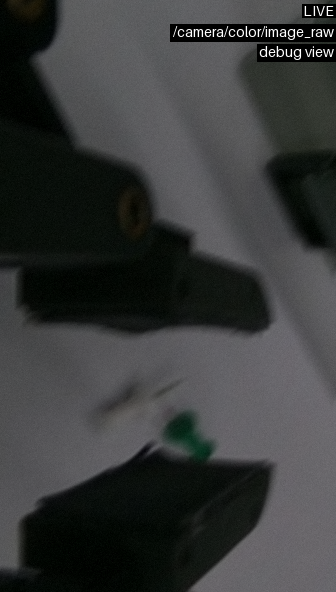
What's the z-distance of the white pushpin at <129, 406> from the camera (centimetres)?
14.3
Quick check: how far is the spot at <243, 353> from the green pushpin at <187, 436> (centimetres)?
2.9
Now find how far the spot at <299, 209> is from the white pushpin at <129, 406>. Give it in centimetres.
6.9
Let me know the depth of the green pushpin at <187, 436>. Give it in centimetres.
14.8
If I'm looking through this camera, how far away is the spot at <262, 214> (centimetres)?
15.9
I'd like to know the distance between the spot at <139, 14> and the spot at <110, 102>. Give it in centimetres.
2.1
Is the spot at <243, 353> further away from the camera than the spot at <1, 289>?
yes
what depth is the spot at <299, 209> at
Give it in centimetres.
15.6
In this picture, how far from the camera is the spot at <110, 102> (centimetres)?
13.6
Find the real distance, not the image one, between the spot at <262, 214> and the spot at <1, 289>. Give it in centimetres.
7.2
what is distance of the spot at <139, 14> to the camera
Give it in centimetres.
13.7
